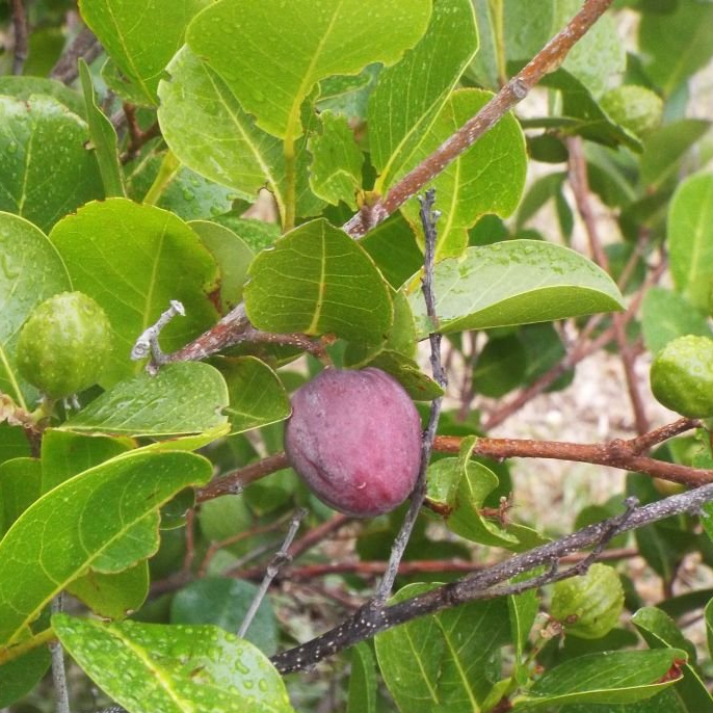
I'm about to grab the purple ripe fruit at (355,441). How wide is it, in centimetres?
2.7

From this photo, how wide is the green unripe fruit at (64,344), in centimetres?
2.0

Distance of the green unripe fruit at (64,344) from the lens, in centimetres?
36.5

